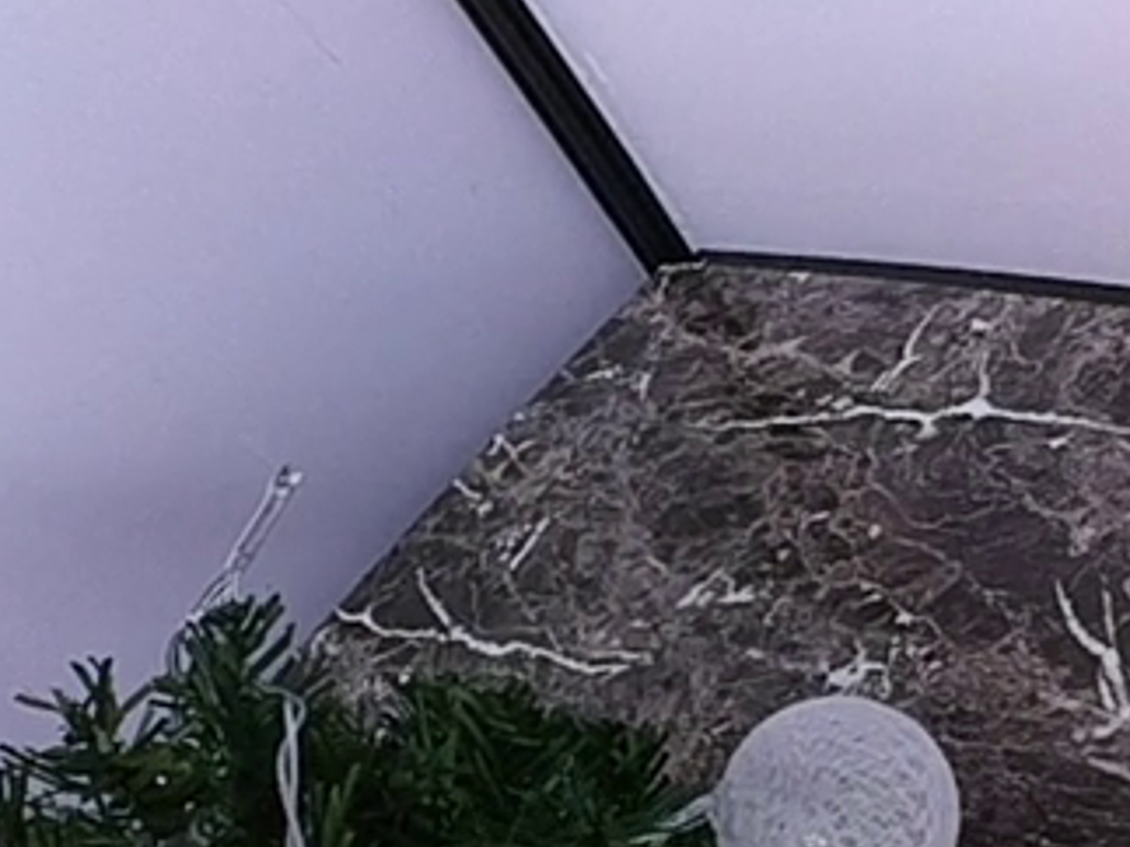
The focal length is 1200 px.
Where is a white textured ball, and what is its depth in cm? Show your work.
Position in the image: (834, 803)
Endpoints: (711, 817), (956, 817)
Size in pixels = 956 − 711 = 245 px
Real size ≈ 4.9 cm
Depth = focal length × real size / size in pixels = 1200 × 4.9 / 245 = 24.0 cm
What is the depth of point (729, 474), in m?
0.645
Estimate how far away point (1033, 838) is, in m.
0.400
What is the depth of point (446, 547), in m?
0.757
